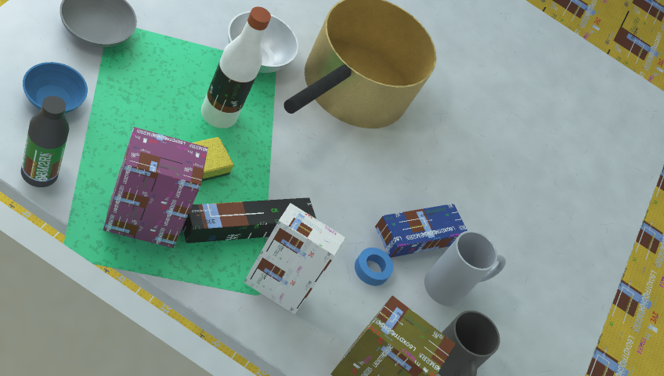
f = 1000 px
Straight-line distance, the box at (238, 219) to the bottle at (236, 72)? Report lengths in m.
Answer: 0.22 meters.
I'm wondering how far pixel (459, 232) is from pixel (222, 66). Report lengths in m.
Answer: 0.46 meters.
How far does the camera sit from the bottle at (236, 72)? Report lengths in m.
Answer: 1.49 meters.
depth from camera for the box at (238, 219)
Report lengths in m.
Answer: 1.45 meters.
From pixel (31, 154), how far is pixel (38, 81)? Report lengths in m.
Answer: 0.19 meters.
